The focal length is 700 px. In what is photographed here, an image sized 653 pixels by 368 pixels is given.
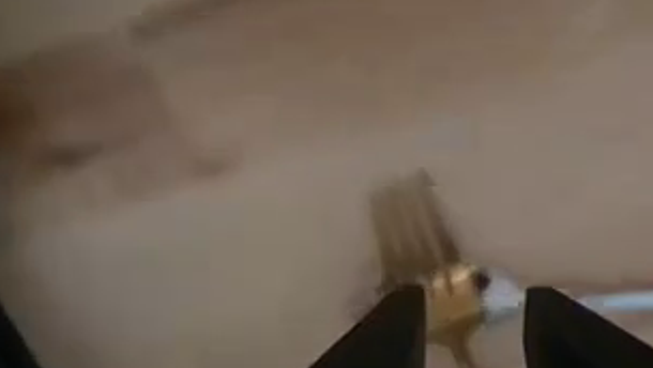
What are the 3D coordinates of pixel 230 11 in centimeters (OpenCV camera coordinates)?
(-2.4, -4.4, 18.3)

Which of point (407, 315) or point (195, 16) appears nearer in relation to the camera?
point (407, 315)

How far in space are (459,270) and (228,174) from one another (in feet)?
0.243

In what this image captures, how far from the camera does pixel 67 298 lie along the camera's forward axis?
215mm

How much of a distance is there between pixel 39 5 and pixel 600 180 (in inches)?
6.24

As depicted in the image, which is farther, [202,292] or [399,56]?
[202,292]

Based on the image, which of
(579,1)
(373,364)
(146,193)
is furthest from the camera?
(146,193)

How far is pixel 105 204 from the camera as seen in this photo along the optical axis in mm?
203

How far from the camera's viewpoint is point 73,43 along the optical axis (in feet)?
0.614

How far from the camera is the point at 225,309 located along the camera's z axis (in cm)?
21.6

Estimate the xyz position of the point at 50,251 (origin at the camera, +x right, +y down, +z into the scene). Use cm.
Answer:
(-7.8, 1.9, 20.9)

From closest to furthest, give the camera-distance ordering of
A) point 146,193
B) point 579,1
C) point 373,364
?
point 373,364 → point 579,1 → point 146,193

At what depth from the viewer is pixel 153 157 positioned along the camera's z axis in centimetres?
19.8

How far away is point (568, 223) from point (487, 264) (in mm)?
28

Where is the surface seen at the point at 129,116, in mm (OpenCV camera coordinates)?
(-52, -18, 194)

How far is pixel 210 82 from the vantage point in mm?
190

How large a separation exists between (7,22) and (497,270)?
150 mm

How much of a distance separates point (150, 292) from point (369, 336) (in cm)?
14.3

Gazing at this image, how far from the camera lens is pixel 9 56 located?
18.9 cm

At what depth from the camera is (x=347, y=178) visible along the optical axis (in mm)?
199

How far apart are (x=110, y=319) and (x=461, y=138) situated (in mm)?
118

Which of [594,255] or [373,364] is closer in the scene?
[373,364]

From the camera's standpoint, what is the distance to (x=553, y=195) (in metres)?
0.200
